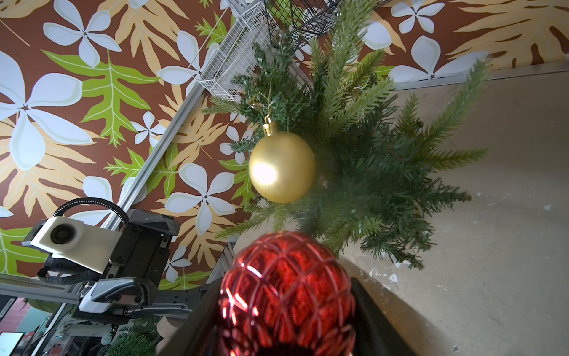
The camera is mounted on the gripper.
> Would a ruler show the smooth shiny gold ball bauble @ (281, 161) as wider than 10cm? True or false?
False.
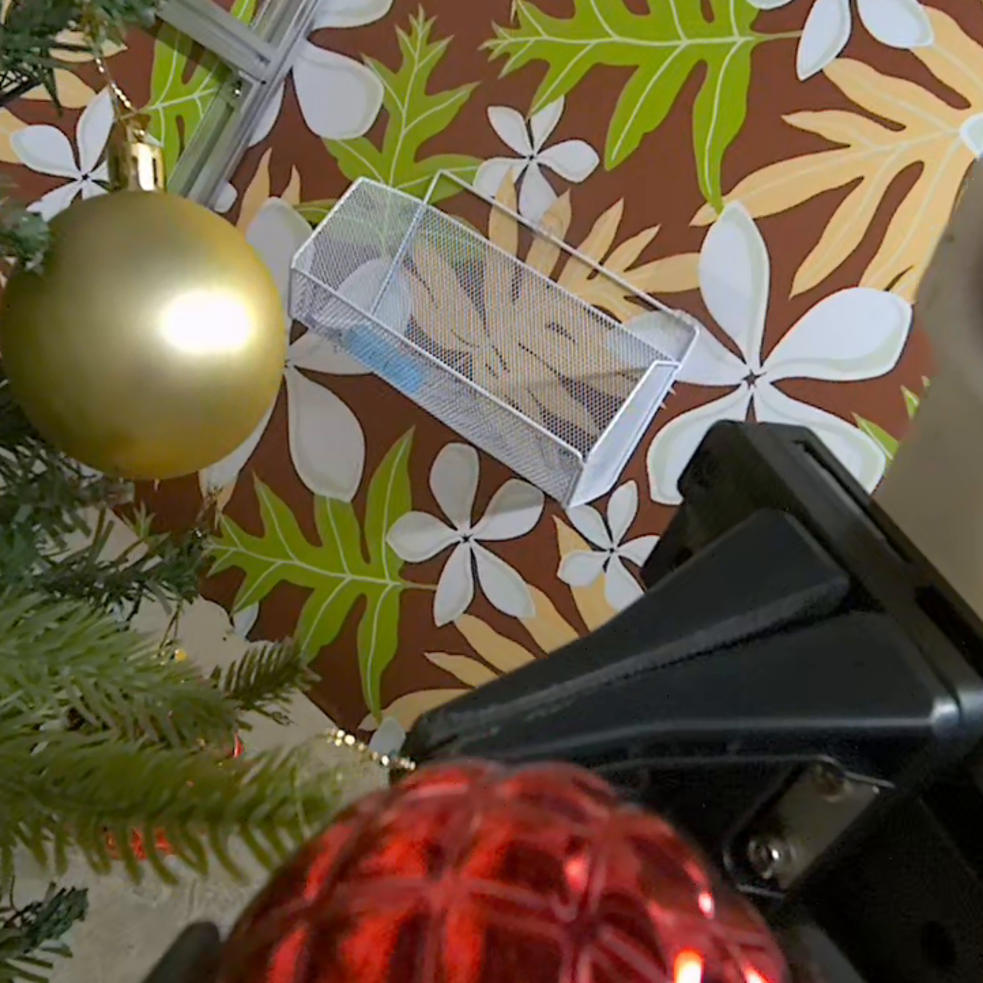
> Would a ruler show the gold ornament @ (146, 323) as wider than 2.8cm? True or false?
True.
